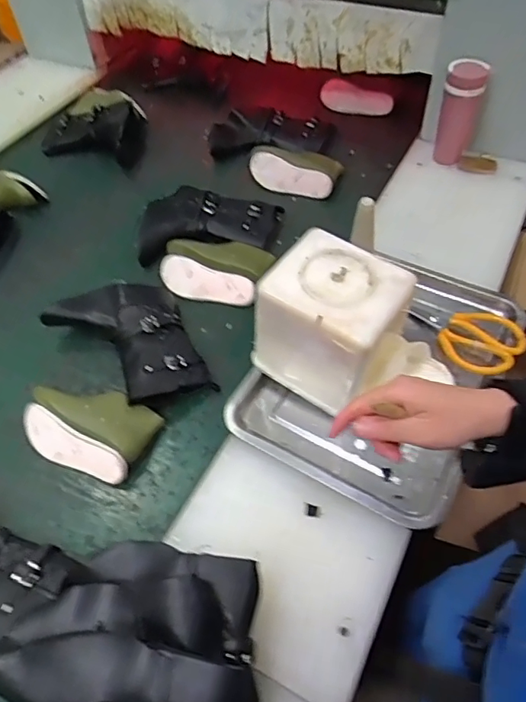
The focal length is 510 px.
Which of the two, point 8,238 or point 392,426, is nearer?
point 392,426

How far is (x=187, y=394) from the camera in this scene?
756 mm

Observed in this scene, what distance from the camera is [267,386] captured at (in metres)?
0.708

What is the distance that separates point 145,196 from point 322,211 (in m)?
0.390

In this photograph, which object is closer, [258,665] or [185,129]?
[258,665]

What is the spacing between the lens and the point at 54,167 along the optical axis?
111.0 cm

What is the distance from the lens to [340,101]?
124.8cm

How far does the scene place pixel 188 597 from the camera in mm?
442

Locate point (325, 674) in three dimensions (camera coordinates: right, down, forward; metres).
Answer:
(0.062, 0.319, 0.503)

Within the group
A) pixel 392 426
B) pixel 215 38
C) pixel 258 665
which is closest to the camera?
pixel 392 426

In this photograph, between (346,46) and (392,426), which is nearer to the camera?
(392,426)

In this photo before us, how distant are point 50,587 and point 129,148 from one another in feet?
2.965

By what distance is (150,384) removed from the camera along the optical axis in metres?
0.717

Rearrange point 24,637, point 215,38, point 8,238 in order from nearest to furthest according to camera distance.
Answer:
point 24,637 < point 8,238 < point 215,38

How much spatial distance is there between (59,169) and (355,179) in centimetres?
63.9

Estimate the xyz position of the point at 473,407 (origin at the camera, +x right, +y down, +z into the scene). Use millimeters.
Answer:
(162, 44, 395)

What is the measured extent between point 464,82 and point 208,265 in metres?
0.565

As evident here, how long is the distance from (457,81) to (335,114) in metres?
0.427

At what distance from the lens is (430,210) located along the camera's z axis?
0.992 m

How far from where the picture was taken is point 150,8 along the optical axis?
46.62 inches

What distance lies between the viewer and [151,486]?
0.678 meters

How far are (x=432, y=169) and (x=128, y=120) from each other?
0.677 metres

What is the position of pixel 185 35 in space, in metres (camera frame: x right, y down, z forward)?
(-0.178, -0.726, 1.177)
